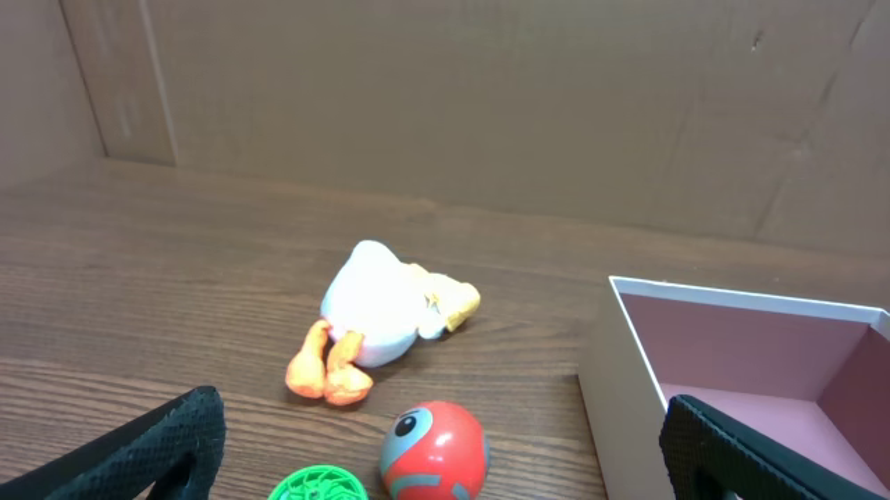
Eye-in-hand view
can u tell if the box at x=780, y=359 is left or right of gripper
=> Right.
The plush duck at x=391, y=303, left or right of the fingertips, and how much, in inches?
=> Left: 1.5 inches.
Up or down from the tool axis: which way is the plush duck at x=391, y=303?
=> Down.
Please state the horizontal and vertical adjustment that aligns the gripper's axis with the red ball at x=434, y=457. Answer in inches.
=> Left: 0.2 inches / down: 4.5 inches.
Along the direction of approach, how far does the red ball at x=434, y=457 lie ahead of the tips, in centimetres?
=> ~8.1 centimetres.
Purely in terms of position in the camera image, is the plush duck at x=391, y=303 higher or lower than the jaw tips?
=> Higher.
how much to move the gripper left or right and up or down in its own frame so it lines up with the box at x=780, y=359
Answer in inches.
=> Right: 9.1 inches / down: 5.2 inches.
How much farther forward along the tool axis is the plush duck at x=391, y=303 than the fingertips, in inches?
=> ~7.8 inches.
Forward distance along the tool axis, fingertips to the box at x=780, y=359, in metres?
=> ~0.176 metres.
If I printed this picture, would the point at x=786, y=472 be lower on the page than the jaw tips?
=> Yes.
